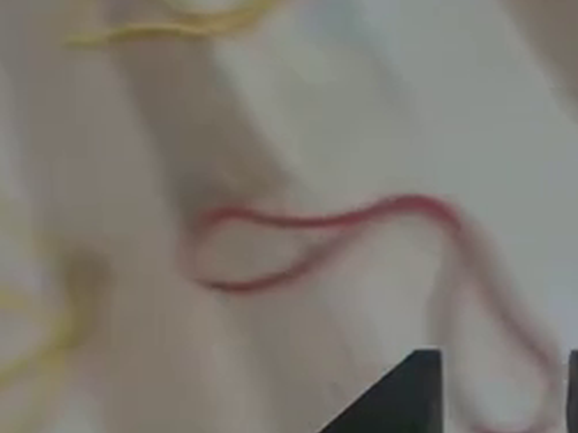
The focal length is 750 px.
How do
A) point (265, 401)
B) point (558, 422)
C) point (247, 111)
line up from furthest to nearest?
1. point (247, 111)
2. point (265, 401)
3. point (558, 422)

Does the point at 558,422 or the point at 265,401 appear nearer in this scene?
the point at 558,422

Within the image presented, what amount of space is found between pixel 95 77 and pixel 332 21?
8.8cm

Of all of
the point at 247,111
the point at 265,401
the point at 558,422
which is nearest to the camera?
the point at 558,422

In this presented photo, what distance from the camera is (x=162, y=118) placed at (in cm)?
27.4

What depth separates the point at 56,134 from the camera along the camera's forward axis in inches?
11.16

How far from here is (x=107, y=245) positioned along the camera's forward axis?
0.847 ft

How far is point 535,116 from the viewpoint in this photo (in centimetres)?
23.4

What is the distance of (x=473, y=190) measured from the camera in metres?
0.23

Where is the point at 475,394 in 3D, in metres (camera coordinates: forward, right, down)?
(0.203, 0.052, 0.050)

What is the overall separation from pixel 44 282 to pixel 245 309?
0.225 ft

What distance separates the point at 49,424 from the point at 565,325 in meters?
0.15

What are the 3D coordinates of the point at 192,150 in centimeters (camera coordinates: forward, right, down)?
(26.5, -3.1, -2.2)

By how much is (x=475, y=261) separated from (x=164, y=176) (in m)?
0.11

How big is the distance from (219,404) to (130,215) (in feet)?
0.24

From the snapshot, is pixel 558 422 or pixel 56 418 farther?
pixel 56 418

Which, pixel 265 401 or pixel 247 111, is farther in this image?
pixel 247 111

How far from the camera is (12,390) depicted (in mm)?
245

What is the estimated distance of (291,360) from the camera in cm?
22.4

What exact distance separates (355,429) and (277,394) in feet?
0.48

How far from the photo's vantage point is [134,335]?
24.1 cm

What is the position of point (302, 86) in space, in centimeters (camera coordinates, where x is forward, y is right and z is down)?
(26.4, 0.6, -4.5)

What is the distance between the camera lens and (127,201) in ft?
0.86
